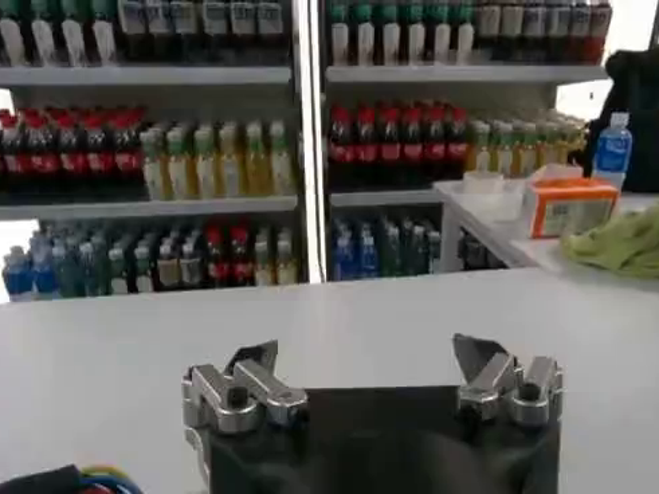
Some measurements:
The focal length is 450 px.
Question: Next, the distance between the bare counter at (367, 322) and the spot at pixel (322, 138). I need it in cm. Round it.
Answer: 78

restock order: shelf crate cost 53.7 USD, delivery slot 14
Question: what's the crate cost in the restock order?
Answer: 53.7 USD

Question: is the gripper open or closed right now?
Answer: The gripper is open.

Question: Please identify which of the bare counter at (367, 322) and the spot at pixel (290, 384) is nearest the camera.
Answer: spot at pixel (290, 384)

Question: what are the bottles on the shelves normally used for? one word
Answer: Drinking

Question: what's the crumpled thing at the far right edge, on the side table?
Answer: It's a green cloth.

